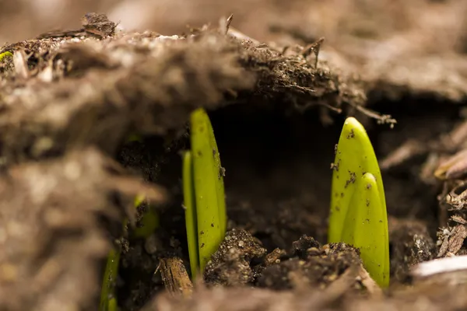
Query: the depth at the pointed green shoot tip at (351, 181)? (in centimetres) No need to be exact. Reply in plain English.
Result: The distance from the camera to the pointed green shoot tip at (351, 181) is 17 centimetres.
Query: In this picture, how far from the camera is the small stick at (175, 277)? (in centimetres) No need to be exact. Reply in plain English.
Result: The distance between the lens and the small stick at (175, 277) is 16 centimetres.
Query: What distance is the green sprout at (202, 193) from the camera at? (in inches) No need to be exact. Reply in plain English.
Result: The z-distance from the camera to the green sprout at (202, 193) is 6 inches.
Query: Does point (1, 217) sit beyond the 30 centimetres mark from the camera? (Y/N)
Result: N
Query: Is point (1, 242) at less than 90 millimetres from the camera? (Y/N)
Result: N
